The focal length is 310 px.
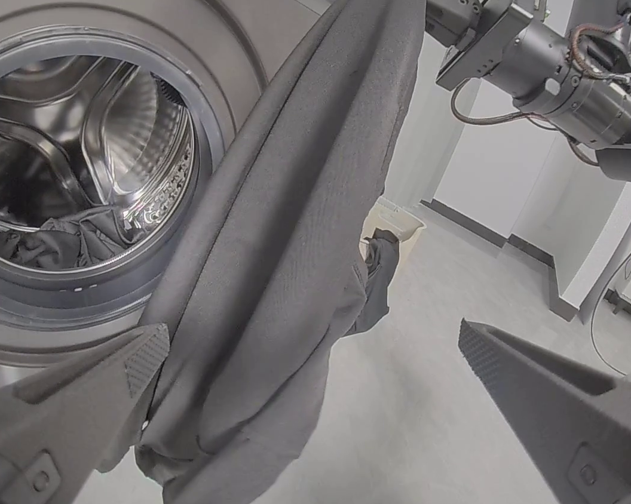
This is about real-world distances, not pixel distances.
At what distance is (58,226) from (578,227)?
265.5 centimetres

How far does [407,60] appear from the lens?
0.137 metres

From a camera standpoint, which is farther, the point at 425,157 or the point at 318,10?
the point at 425,157

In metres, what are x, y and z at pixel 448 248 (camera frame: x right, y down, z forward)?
(0.826, 0.004, 1.877)

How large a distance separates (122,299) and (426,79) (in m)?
1.629

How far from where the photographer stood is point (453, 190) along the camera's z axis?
235.2cm

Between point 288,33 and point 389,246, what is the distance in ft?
1.830

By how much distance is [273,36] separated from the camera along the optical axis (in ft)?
0.902

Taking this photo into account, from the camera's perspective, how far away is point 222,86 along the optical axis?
28.3 cm

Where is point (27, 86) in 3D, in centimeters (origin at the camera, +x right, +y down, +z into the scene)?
(-43.6, -21.7, 30.6)

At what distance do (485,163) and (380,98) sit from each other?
2.444 meters

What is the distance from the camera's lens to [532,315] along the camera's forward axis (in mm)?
1460

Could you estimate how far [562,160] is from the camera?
194.0 cm

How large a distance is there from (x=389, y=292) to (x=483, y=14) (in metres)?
1.151

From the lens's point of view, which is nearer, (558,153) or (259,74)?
(259,74)

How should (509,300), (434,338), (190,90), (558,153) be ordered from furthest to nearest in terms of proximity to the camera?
(558,153), (509,300), (434,338), (190,90)

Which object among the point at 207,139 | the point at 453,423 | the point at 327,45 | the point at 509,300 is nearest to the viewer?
the point at 327,45

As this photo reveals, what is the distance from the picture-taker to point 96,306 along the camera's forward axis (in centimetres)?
33.6

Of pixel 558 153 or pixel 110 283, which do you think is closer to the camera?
pixel 110 283

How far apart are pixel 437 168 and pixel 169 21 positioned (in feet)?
7.712

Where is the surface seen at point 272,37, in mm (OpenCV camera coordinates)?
(-47, -225, 274)

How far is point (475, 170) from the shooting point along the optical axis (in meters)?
2.202

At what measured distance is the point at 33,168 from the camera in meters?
0.425
